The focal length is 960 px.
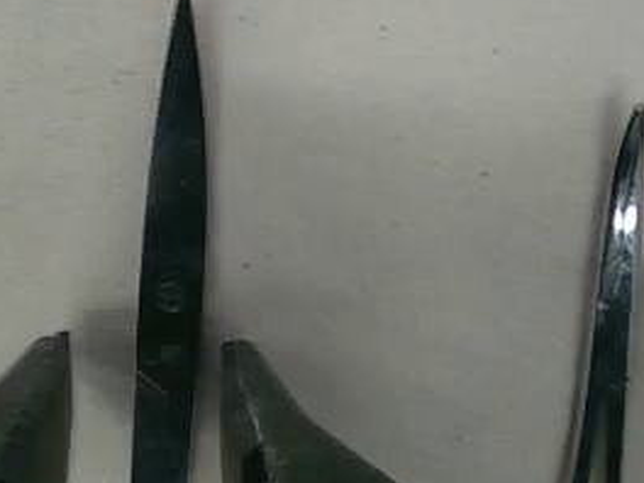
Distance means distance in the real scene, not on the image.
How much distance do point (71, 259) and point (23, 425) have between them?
0.045m

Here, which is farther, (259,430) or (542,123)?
(542,123)

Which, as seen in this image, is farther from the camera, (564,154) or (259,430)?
(564,154)

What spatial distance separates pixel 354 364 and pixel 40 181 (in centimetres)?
5.5

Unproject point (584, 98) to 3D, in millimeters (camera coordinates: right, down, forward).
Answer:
(33, -18, 127)

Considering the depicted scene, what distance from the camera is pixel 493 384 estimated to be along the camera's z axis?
14.7 centimetres

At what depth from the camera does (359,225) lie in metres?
0.138

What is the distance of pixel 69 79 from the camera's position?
0.132 m

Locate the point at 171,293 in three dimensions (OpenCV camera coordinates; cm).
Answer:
(-2.3, 0.8, 14.5)

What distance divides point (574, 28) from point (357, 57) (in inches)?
1.06

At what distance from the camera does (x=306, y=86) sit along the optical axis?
0.130m

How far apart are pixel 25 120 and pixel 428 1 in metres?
0.059

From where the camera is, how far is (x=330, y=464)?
0.095 meters

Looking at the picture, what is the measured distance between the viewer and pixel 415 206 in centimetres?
13.6

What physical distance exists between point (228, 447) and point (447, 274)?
0.040 m

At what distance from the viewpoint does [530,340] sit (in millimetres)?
143

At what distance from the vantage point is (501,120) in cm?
13.0

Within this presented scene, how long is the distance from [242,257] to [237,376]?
0.022 m

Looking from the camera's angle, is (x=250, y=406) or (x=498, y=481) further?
(x=498, y=481)

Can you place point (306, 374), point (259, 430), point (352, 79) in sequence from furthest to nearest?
point (306, 374)
point (352, 79)
point (259, 430)

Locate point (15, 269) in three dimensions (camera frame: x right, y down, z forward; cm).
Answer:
(-4.8, 0.4, 14.6)

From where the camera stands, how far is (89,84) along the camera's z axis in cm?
13.2

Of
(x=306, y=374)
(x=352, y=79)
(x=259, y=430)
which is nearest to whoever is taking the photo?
(x=259, y=430)
